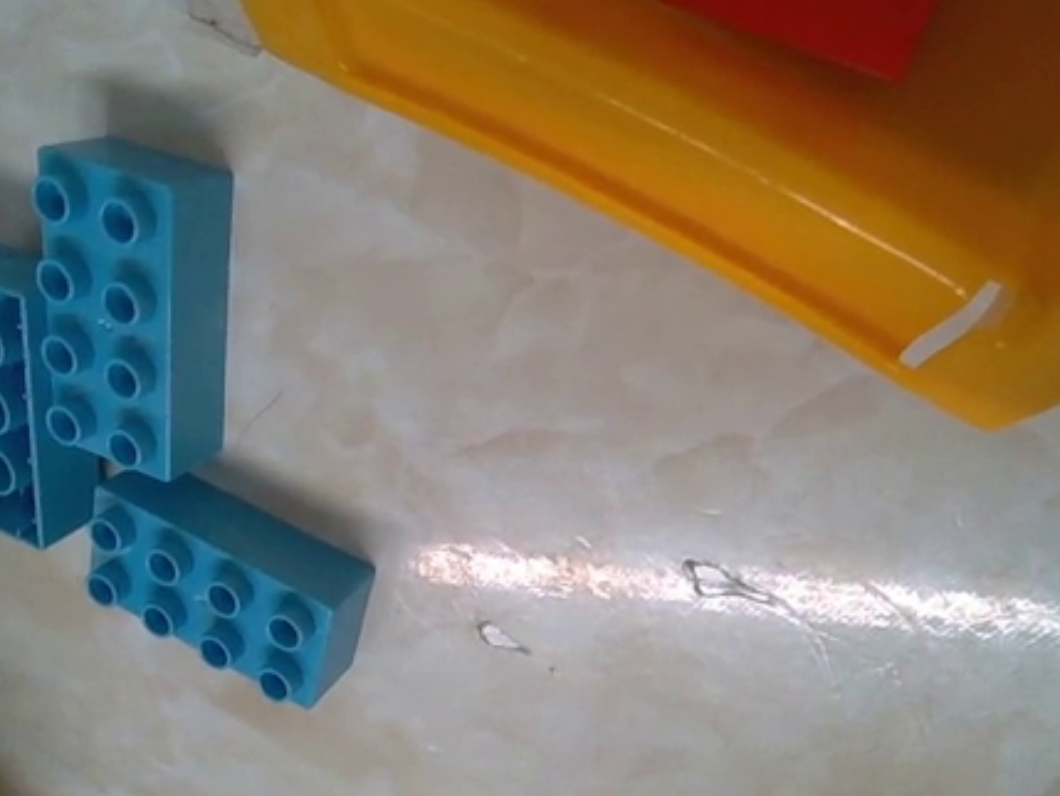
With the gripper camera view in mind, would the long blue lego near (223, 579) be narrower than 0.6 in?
no
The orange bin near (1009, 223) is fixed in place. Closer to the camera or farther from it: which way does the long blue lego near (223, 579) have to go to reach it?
closer
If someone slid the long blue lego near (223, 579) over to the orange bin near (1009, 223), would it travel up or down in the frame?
up
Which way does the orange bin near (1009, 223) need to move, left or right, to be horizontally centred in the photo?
left
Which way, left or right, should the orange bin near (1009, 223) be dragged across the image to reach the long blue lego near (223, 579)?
left
